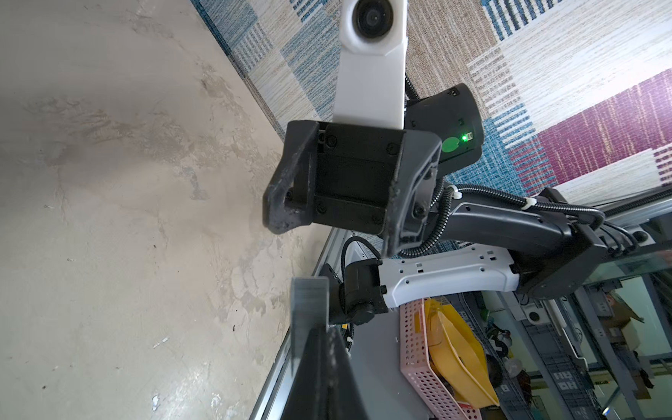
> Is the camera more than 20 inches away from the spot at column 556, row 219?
No.
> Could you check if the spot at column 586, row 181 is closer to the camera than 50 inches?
Yes.
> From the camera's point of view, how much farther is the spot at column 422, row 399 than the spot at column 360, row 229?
Approximately 21.1 inches.
